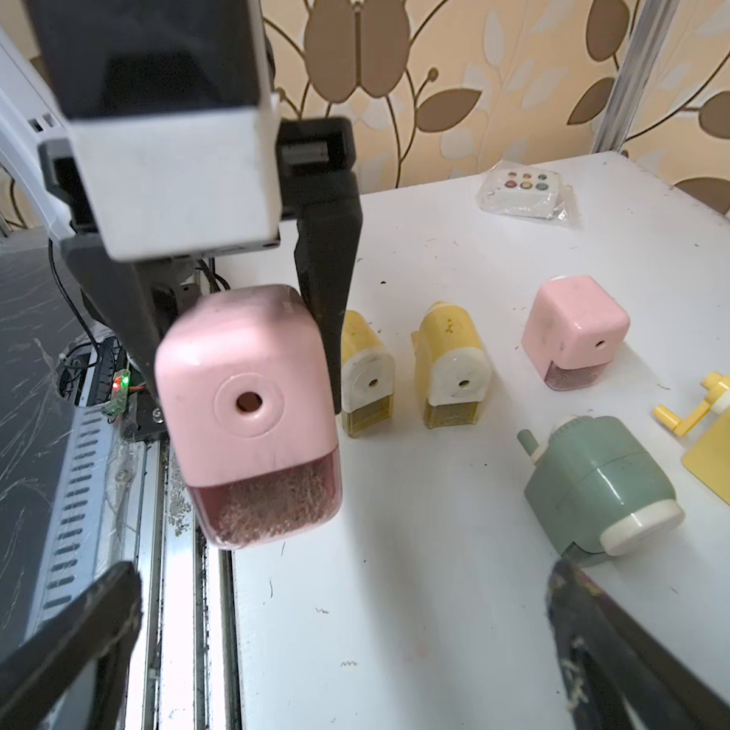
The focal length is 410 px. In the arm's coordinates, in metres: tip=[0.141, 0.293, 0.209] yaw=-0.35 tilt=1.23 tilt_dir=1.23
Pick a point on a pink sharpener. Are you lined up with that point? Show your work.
Pink sharpener: pixel (576, 325)
Spot straight below the gripper: (359, 709)
Error right in the image ≈ 0.185 m
Error up in the image ≈ 0.226 m
Image right, in the arm's axes = (cos(yaw), sin(yaw)) = (cos(-0.35), sin(-0.35)) = (0.939, -0.343)
Image up, in the arm's axes = (-sin(yaw), cos(yaw)) = (0.343, 0.939)
Move = error right × image right + error up × image up = 0.185 × (0.939, -0.343) + 0.226 × (0.343, 0.939) = (0.251, 0.149) m
Target = tip + move = (0.141, 0.293) + (0.251, 0.149) = (0.392, 0.442) m
Length of the move = √(0.251² + 0.149²) = 0.292 m
Lined up (within 0.02 m)? 0.292 ≥ 0.02, so no
